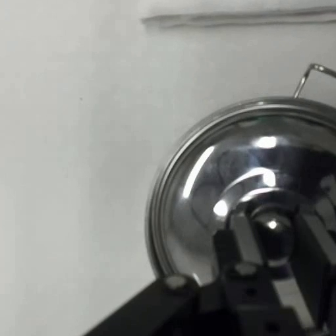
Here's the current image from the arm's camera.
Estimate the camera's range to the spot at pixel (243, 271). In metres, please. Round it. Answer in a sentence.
The estimated depth of the spot at pixel (243, 271) from the camera is 0.13 m.
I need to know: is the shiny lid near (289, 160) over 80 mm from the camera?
yep
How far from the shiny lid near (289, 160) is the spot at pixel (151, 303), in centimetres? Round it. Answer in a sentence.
The Euclidean distance from the spot at pixel (151, 303) to the shiny lid near (289, 160) measures 9 cm.
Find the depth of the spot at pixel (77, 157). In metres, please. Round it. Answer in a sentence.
From the lens, the spot at pixel (77, 157) is about 0.24 m away.
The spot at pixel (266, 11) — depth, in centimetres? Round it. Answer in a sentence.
The spot at pixel (266, 11) has a depth from the camera of 21 cm.
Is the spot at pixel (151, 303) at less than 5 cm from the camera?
nope
